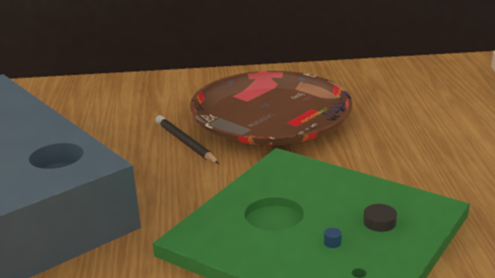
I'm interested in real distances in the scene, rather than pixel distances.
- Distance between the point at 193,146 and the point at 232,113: 0.07 m
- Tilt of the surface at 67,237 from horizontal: 90 deg
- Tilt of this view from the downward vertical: 62 deg
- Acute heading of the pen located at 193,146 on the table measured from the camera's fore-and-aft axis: 33 deg
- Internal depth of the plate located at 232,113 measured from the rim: 0.01 m
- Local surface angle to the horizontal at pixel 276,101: 0 deg
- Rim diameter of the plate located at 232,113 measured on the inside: 0.13 m
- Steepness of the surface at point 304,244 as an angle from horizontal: 0 deg
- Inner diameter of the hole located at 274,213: 0.04 m
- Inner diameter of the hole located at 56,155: 0.03 m
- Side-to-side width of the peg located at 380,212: 0.02 m
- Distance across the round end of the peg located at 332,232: 0.01 m
